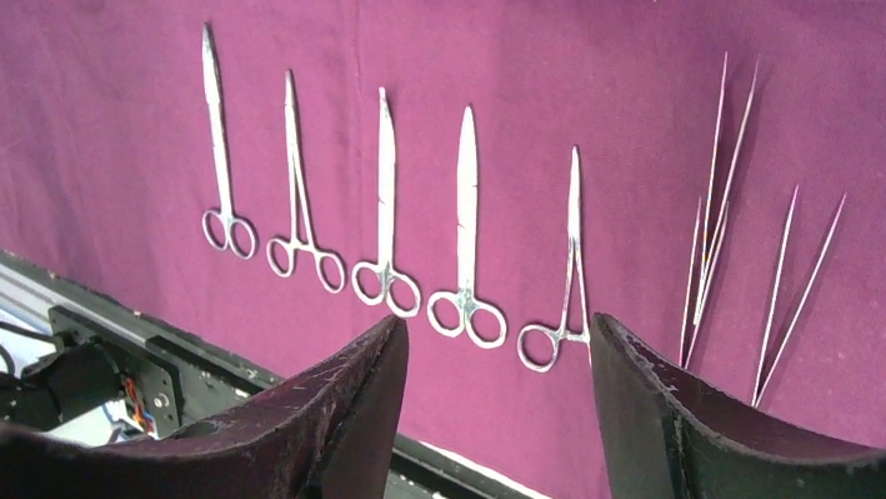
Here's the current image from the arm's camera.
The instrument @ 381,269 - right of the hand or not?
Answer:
no
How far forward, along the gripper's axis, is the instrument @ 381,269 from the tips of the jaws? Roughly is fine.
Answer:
13cm
